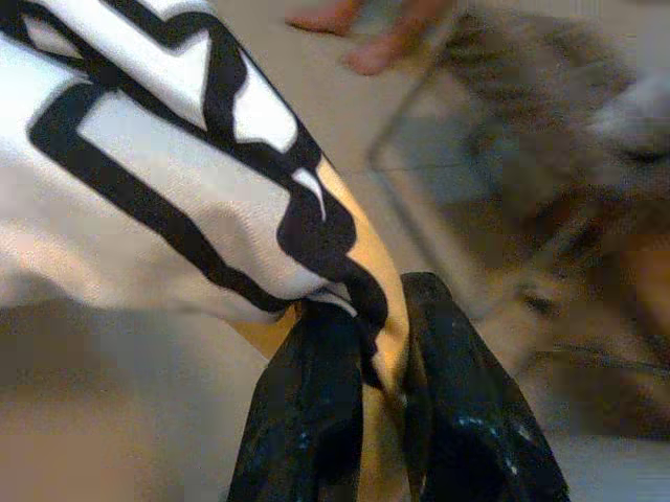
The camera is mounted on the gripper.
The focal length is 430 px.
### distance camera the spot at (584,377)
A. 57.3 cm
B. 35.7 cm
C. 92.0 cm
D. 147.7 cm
C. 92.0 cm

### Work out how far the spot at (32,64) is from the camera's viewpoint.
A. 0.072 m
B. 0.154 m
A. 0.072 m

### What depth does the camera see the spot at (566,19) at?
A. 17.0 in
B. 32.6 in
B. 32.6 in

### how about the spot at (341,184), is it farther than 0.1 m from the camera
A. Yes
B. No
B. No

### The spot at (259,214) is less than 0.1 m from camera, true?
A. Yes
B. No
A. Yes

